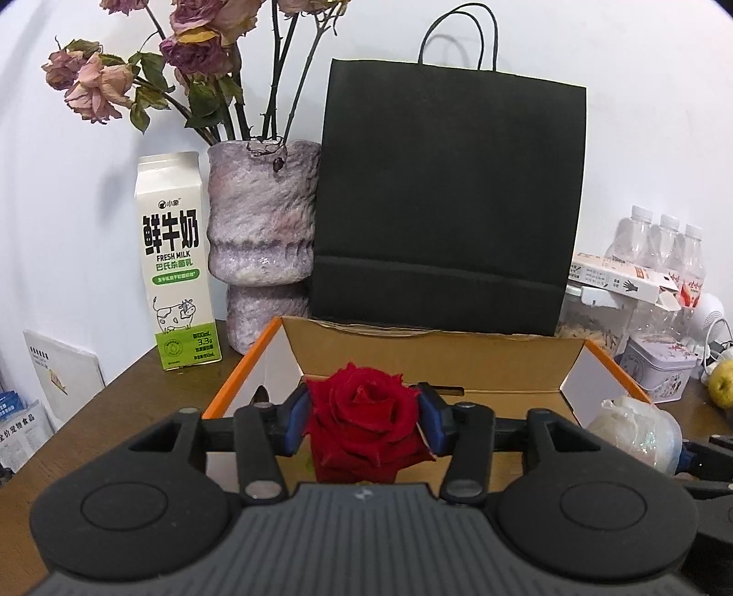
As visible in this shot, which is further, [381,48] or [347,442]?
[381,48]

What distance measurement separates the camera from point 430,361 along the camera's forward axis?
32.8 centimetres

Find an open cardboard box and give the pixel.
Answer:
[431,339]

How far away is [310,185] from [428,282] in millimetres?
151

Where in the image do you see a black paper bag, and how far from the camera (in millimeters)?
(449, 202), 294 millimeters

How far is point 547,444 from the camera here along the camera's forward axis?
0.074 meters

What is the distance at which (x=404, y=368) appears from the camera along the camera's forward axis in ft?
1.094

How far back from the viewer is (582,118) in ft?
0.755

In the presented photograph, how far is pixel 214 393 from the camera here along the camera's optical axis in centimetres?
31.2

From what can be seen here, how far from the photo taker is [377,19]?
320 mm

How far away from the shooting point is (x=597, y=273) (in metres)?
0.295

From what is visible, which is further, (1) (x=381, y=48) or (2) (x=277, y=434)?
(1) (x=381, y=48)

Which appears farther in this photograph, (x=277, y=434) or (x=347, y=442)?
(x=347, y=442)

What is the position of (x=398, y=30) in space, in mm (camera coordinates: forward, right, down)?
(323, 43, -342)

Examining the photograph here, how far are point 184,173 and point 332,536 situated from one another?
0.351 meters

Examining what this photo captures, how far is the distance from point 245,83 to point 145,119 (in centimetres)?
18.2

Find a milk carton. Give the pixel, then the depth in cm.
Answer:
(177,262), 30.6 cm

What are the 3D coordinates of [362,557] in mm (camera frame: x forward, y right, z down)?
(42, 0, 39)

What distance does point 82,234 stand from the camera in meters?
0.491

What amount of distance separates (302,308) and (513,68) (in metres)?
0.394

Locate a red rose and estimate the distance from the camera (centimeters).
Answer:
[362, 413], 12.4 centimeters
